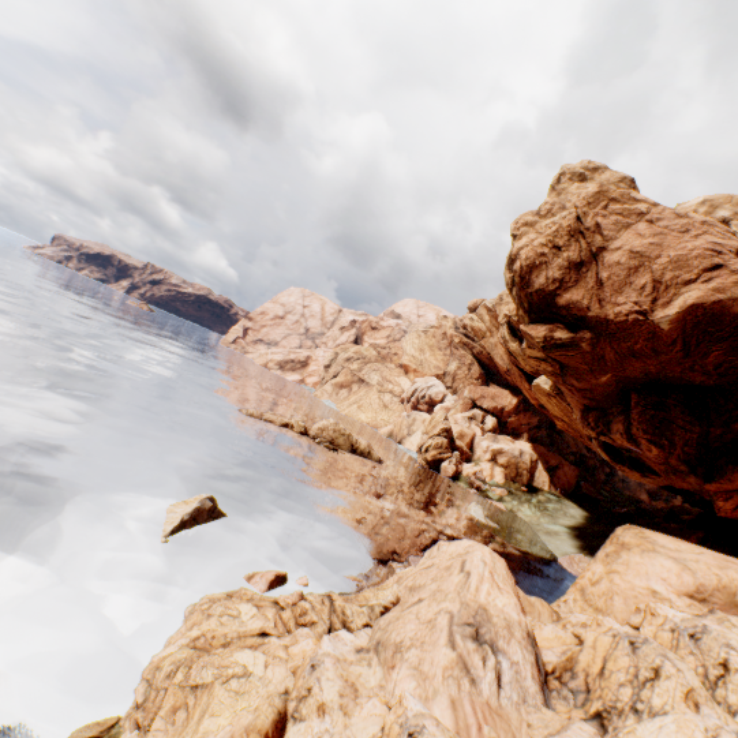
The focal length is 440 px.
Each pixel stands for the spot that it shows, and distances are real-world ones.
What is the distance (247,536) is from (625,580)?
1526 centimetres

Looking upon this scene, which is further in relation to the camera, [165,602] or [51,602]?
[165,602]

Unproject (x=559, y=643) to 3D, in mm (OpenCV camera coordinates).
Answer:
(4068, 5795, 9284)

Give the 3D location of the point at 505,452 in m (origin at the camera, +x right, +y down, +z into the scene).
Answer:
(20.99, 12.66, 66.20)

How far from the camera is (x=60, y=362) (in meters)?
35.7

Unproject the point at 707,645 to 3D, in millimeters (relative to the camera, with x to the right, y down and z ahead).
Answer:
(6247, 5094, 7922)

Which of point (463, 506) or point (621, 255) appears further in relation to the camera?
point (463, 506)

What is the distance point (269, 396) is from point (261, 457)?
34.3 meters

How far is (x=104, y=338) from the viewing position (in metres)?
54.5

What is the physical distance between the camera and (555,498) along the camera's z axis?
61.9 meters

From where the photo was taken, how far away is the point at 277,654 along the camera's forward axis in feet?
31.3

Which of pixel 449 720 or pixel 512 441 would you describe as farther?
pixel 512 441

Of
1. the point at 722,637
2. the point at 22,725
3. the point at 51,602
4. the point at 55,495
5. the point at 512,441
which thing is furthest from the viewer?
the point at 512,441

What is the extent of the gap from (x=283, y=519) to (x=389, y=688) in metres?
16.3

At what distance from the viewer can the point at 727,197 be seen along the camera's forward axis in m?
40.2

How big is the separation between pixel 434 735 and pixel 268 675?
363 cm

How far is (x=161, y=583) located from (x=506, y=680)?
11370mm

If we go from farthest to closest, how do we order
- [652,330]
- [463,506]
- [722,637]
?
[463,506] → [652,330] → [722,637]

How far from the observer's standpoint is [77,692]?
393 inches

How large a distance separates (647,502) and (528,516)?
99.3ft

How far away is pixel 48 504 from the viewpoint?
53.7ft

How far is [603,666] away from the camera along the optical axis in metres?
8.21

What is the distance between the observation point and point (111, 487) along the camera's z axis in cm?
1937
